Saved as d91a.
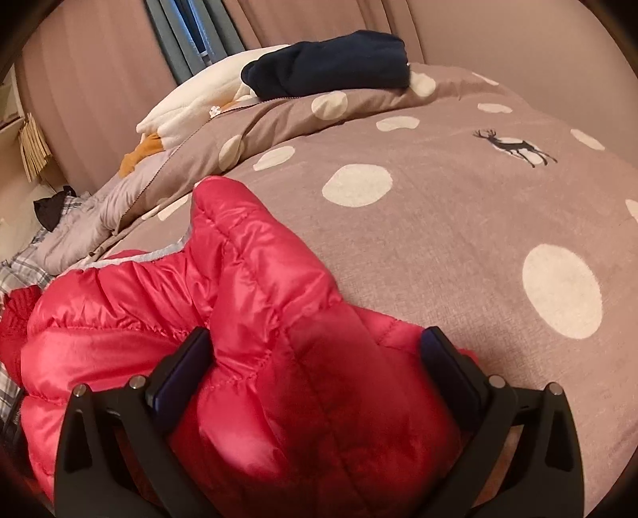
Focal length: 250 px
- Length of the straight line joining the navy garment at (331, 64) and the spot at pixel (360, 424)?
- 484 mm
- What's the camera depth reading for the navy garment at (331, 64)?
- 332 mm
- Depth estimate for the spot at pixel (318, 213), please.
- 209 mm
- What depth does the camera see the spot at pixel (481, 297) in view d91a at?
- 112 mm
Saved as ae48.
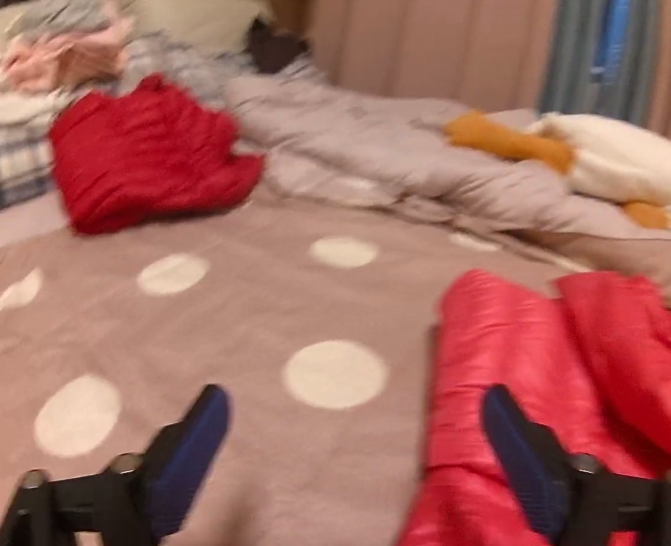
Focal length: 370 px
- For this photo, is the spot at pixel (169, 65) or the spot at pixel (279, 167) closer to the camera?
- the spot at pixel (279, 167)
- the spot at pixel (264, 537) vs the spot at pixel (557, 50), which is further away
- the spot at pixel (557, 50)
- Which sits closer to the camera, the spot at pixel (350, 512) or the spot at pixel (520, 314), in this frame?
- the spot at pixel (350, 512)
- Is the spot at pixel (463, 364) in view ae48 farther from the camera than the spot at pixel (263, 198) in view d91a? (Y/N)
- N
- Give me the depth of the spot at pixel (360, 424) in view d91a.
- 73 mm
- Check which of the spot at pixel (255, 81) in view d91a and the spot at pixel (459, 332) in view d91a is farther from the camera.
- the spot at pixel (255, 81) in view d91a
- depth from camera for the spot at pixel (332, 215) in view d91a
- 201 mm
